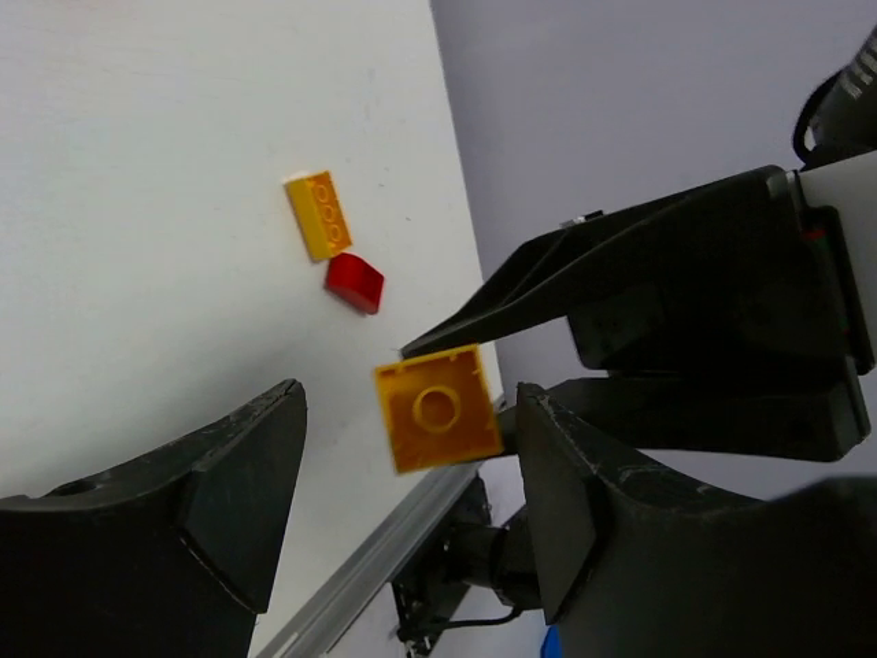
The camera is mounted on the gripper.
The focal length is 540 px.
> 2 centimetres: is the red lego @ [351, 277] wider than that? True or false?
true
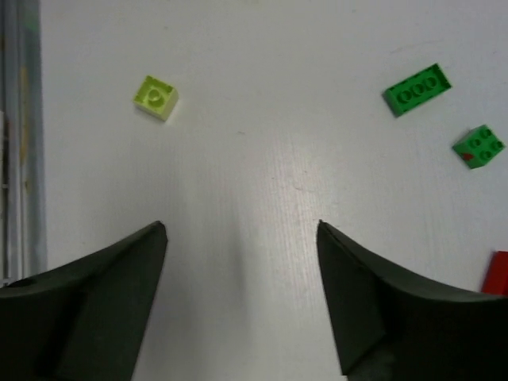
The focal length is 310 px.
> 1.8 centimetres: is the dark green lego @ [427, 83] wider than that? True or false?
true
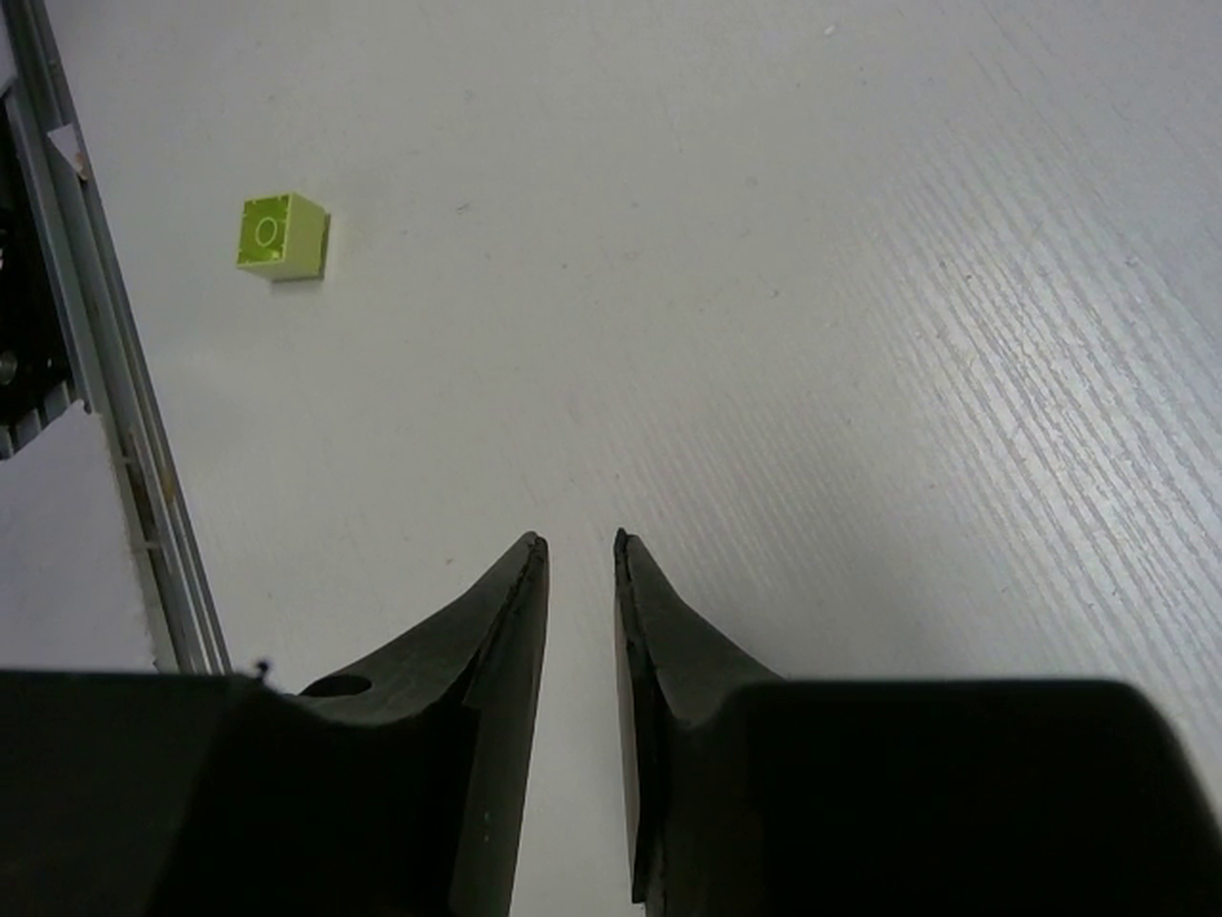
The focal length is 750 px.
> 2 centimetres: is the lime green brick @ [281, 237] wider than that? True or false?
true
